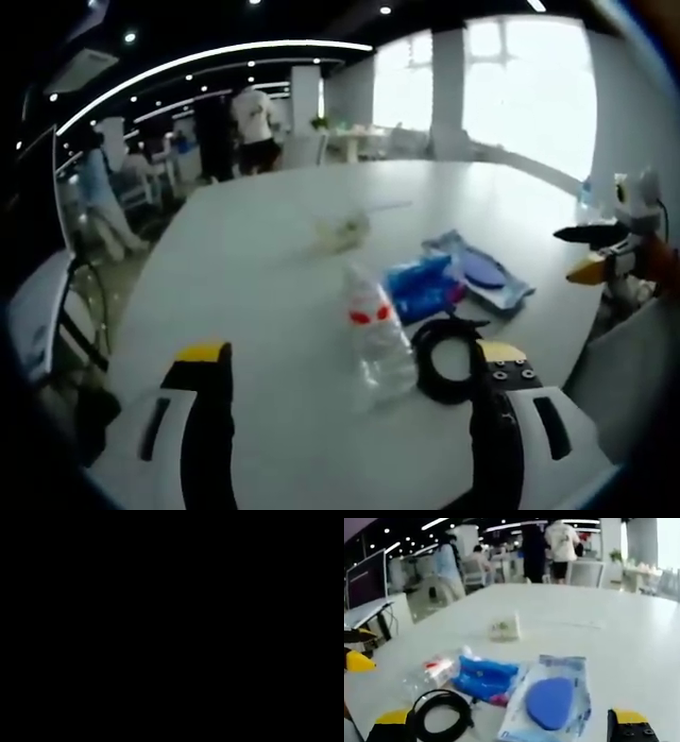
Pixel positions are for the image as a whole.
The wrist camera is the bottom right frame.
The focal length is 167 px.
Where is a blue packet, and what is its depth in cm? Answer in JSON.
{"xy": [485, 676], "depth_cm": 31.0}
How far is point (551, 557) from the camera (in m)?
2.459
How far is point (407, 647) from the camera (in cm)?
48.0
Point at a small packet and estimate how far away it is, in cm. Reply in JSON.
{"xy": [504, 627], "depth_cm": 42.7}
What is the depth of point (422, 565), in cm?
468.2
